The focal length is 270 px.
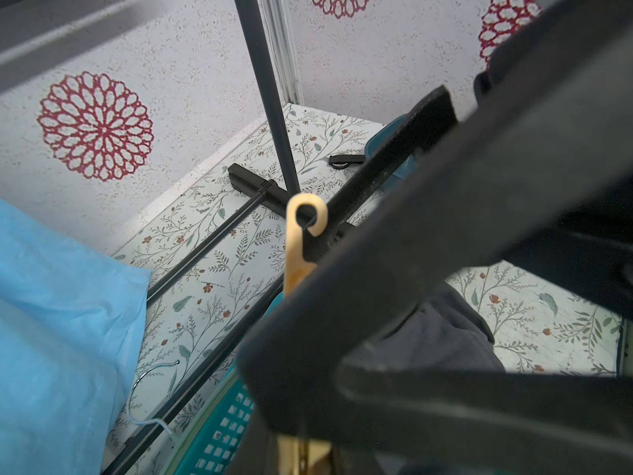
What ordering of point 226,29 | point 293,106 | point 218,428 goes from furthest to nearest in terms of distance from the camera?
1. point 293,106
2. point 226,29
3. point 218,428

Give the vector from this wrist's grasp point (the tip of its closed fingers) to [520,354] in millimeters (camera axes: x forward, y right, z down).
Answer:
(211, 232, 74)

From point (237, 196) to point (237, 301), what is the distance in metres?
0.22

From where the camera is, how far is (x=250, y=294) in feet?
1.32

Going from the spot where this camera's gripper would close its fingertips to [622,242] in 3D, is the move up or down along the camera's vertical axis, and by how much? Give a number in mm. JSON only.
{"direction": "up", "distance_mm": 49}

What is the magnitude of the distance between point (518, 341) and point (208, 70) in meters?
0.67

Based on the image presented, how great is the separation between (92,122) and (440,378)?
1.896 ft

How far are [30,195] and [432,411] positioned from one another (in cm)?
58.8

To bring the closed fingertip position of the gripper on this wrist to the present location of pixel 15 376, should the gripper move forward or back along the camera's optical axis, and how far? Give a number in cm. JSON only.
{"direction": "forward", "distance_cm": 13.7}

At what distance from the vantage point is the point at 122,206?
506mm

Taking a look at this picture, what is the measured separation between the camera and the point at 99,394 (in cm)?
29.6

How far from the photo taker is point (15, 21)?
32.4 cm

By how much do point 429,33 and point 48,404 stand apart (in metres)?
0.74

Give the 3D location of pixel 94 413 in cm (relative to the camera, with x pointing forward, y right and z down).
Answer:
(28.5, -24.4, 18.1)

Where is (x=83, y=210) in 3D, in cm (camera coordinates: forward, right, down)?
(45.9, -41.5, -4.5)

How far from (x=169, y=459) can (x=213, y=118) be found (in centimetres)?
63.5

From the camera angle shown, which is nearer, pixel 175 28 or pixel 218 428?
pixel 218 428

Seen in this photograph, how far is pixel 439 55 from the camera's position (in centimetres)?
51.7

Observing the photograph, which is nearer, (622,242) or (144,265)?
(622,242)

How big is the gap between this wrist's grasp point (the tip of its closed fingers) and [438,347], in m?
0.15

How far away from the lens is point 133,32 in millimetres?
423

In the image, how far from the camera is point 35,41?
0.34m

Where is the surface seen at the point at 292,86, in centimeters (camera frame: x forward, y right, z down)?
(72.5, -6.9, -38.8)

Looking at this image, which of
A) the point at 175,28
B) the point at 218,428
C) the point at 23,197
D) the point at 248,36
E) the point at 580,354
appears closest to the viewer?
the point at 218,428

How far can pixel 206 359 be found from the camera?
33.8 cm

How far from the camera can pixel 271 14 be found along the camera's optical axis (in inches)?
23.49

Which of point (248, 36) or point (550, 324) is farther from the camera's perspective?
point (550, 324)
